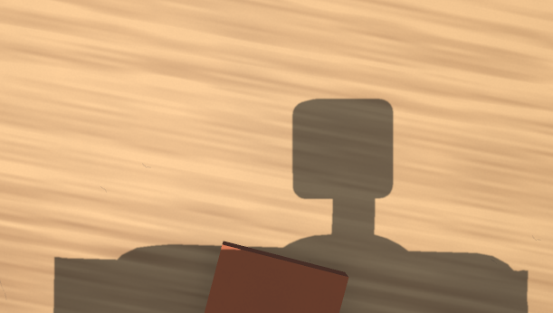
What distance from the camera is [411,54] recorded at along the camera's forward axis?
0.636ft

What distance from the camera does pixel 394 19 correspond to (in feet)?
0.634

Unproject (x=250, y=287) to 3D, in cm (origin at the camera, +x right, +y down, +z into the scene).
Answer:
(-1.1, 5.3, 18.3)

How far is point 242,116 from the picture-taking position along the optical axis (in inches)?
7.47

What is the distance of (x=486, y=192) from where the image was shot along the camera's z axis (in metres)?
0.197

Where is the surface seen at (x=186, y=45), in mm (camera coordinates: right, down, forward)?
(-38, -47, 188)

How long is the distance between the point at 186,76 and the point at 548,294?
0.181 metres

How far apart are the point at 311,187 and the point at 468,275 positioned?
0.077 m

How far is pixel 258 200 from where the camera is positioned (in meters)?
0.191

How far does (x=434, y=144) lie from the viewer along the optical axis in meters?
0.195

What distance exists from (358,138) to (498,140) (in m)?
0.059

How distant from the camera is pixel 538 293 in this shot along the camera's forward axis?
19.9 centimetres

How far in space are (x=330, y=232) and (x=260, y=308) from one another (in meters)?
0.043

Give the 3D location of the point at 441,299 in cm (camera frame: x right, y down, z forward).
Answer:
(7.0, 6.1, 19.6)

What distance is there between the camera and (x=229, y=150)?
0.190m

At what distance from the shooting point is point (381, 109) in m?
0.193
